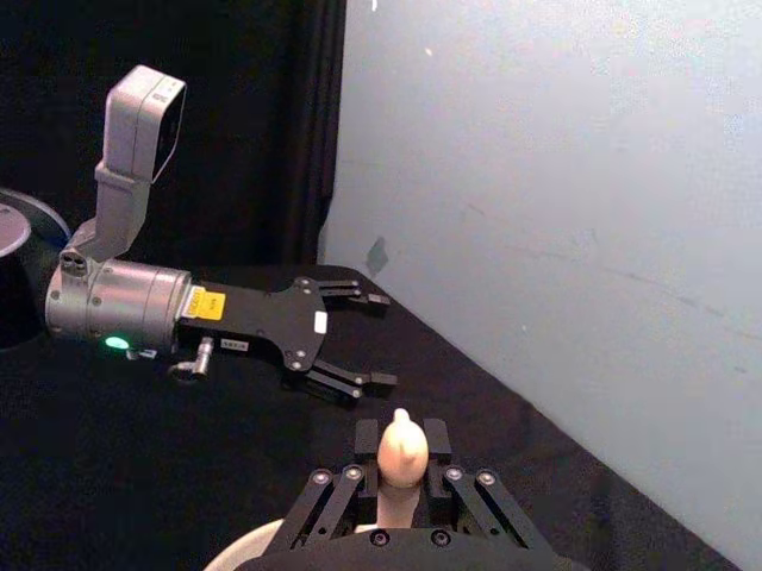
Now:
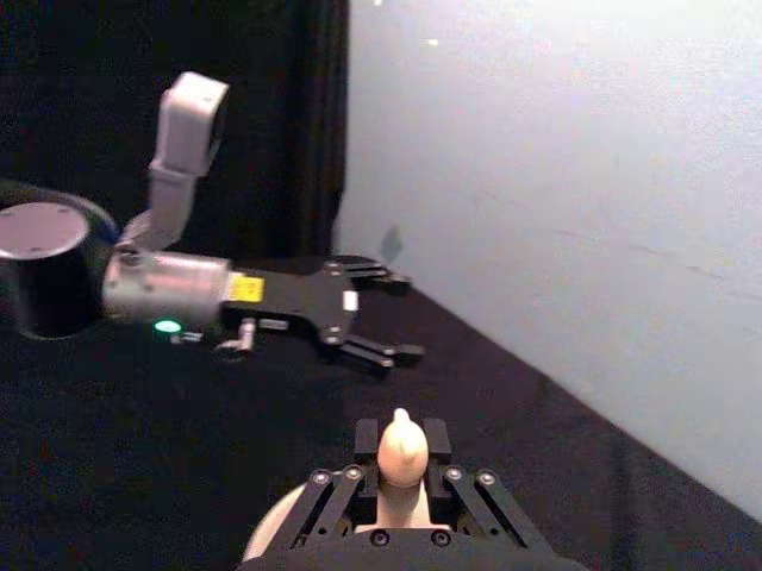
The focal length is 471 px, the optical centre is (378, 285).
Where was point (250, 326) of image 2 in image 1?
[208, 346]
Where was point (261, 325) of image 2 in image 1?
[220, 345]
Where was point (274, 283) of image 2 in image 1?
[237, 300]
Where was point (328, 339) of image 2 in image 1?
[291, 364]
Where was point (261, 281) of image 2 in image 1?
[223, 297]
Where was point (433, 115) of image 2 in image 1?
[426, 126]
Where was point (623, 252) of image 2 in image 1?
[615, 279]
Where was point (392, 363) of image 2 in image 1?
[362, 393]
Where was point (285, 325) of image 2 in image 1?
[246, 346]
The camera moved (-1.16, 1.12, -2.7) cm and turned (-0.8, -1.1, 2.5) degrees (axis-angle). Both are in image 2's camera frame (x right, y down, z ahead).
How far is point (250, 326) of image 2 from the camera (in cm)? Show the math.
Same point in image 1: (208, 346)
Lens distortion: small
Corrected for the turn = (208, 346) rotated by (0.8, 1.1, -2.5) degrees = (221, 346)
Disparity in x = 221 − 250 = -29 px
Pixels from centre = 221 − 378 = -157 px
Depth = (focal length × move right − pixels from centre × move ahead) ÷ disparity = (471 × (-1.16) − (-157) × (-2.7)) ÷ (-29) = (-546.36 − 423.9) ÷ (-29) = -970.26 ÷ (-29) = 33.5 cm
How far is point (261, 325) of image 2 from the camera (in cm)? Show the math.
Same point in image 1: (220, 345)
Lens distortion: small
Corrected for the turn = (220, 345) rotated by (0.8, 1.1, -2.5) degrees = (233, 345)
Disparity in x = 233 − 261 = -28 px
Pixels from centre = 233 − 378 = -145 px
Depth = (focal length × move right − pixels from centre × move ahead) ÷ disparity = (471 × (-1.16) − (-145) × (-2.7)) ÷ (-28) = (-546.36 − 391.5) ÷ (-28) = -937.86 ÷ (-28) = 33.5 cm
